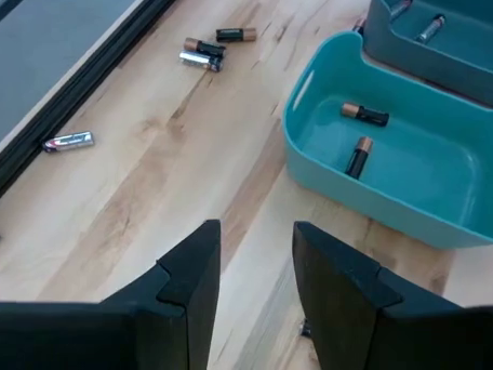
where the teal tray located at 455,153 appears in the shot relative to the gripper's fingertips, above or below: above
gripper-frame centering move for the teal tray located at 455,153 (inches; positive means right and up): [8.7, -1.6]
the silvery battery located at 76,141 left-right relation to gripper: left
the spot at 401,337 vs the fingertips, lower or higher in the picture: lower
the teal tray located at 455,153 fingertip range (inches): 13.0
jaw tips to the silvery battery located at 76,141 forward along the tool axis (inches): 9.8
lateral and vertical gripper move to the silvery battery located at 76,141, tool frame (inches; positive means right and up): [-6.5, -1.2]
